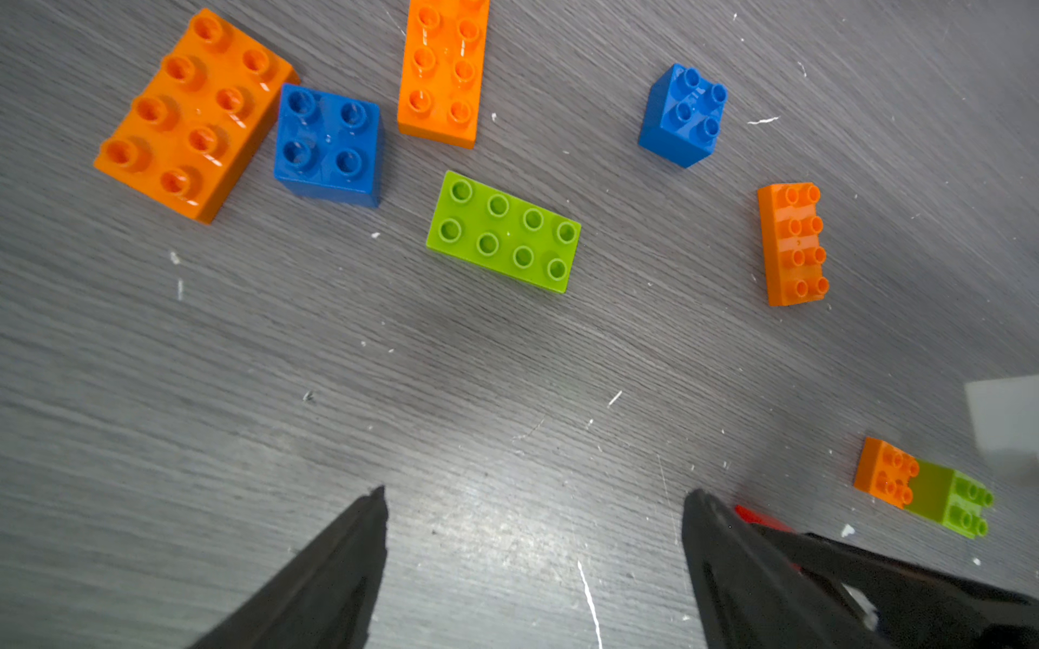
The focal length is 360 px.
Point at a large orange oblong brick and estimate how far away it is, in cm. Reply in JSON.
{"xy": [189, 136], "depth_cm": 12.0}
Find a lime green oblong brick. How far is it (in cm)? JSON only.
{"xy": [488, 228], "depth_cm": 15.4}
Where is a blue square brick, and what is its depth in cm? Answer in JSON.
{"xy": [330, 127], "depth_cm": 12.8}
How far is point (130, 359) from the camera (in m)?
0.126
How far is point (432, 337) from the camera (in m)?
0.156
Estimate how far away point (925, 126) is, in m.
0.255
